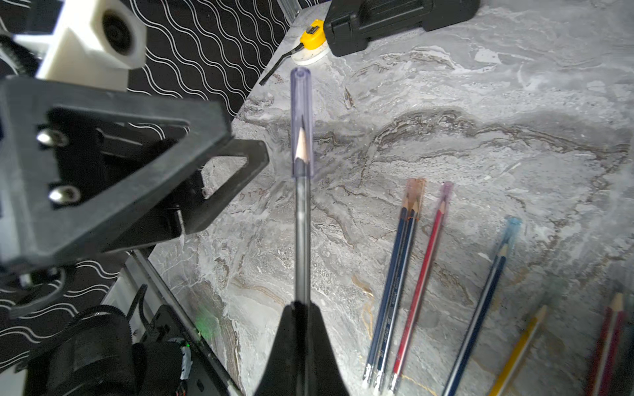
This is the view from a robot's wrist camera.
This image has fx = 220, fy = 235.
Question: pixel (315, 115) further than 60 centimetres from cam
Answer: nope

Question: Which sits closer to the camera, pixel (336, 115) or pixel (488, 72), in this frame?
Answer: pixel (488, 72)

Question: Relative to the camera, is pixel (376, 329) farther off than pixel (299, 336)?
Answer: yep

